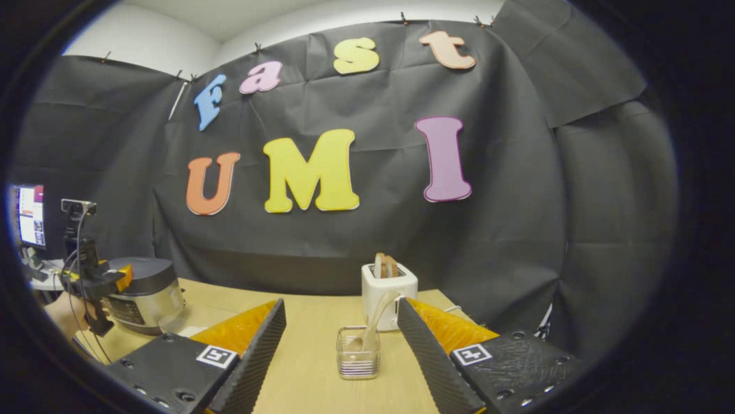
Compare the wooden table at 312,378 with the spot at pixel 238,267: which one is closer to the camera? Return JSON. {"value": "wooden table at 312,378"}
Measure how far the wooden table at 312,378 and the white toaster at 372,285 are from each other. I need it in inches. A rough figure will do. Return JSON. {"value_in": 11}
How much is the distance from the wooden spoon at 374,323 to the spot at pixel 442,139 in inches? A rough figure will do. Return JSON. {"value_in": 24}
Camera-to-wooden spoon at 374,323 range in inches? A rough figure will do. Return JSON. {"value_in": 15}
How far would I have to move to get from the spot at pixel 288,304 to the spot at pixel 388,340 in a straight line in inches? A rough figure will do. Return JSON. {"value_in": 16}
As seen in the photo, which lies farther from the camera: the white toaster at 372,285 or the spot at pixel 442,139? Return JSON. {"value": "spot at pixel 442,139"}
